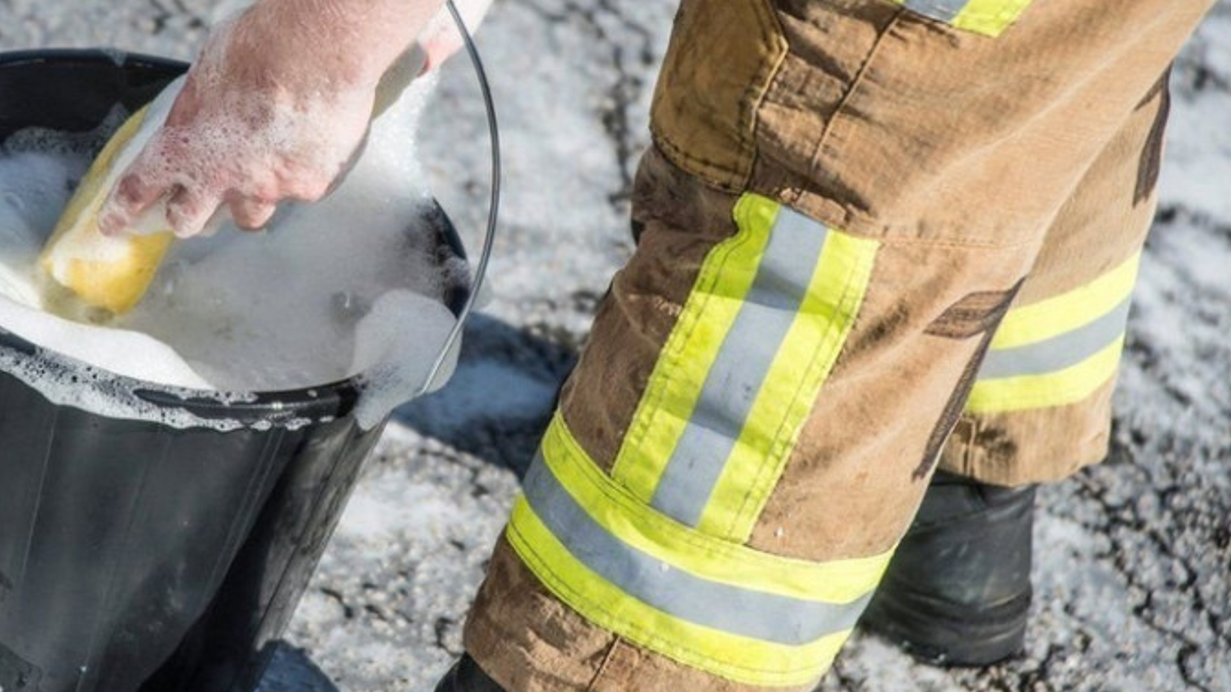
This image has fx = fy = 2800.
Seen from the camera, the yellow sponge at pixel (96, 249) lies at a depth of 128.9 centimeters.
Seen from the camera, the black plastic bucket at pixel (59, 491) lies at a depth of 125.8 centimeters.
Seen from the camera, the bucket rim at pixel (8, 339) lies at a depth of 120.1 centimeters.
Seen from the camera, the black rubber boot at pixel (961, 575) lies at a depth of 153.0 centimeters.
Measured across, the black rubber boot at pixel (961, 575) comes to 10.4 centimeters.
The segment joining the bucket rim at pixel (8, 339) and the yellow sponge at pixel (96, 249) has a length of 10.1 centimeters.
